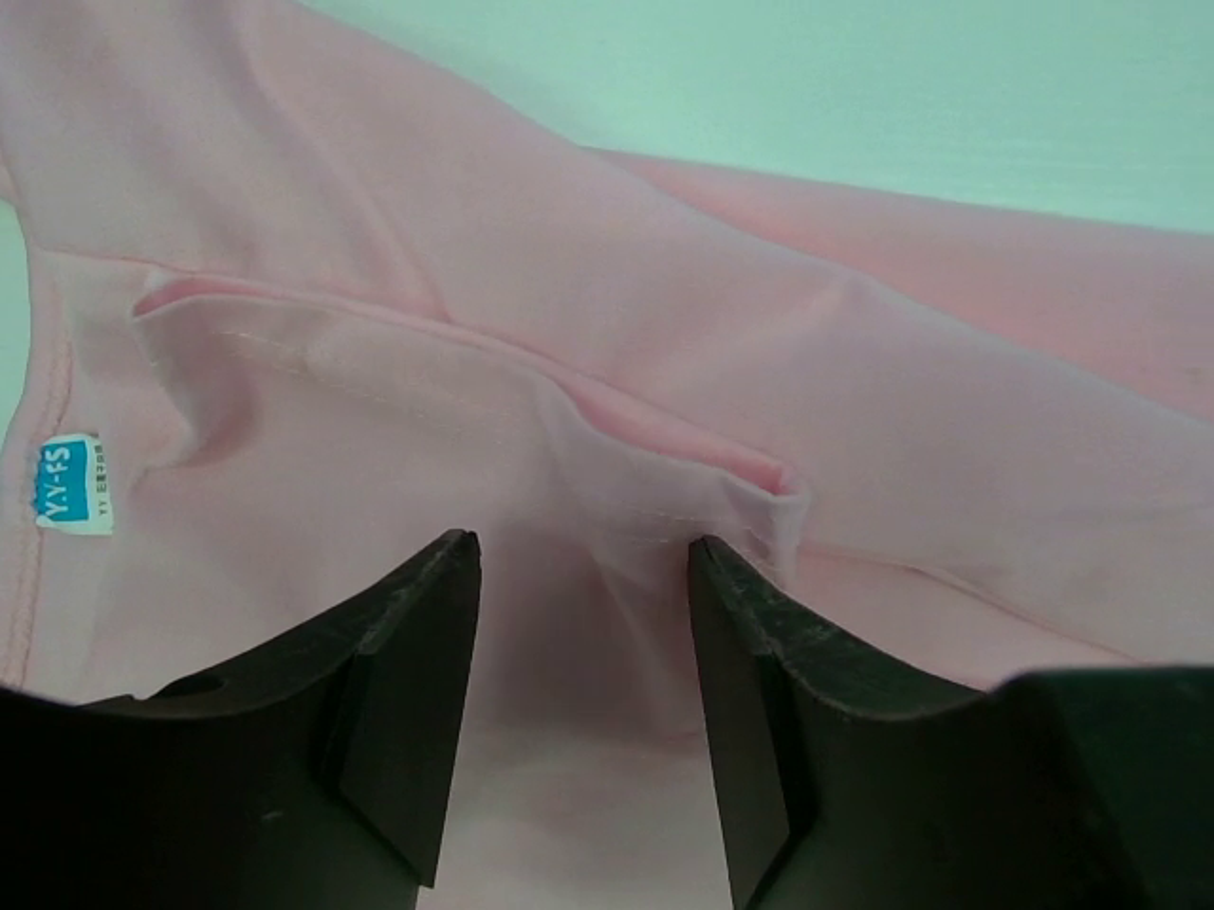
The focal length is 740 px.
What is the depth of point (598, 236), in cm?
16.3
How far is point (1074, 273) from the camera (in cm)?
15.9
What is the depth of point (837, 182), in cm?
16.5
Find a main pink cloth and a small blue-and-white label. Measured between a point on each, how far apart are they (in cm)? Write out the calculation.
Main pink cloth: at (355, 317), depth ≈ 16.4 cm
Small blue-and-white label: at (73, 478), depth ≈ 18.2 cm
Offset in the image plane ≈ 8.5 cm
Depth offset = 18.2 − 16.4 = 1.8 cm
Straight-line distance = √(offset in the image plane² + depth offset²) = √(8.5² + 1.8²) = 8.7 cm
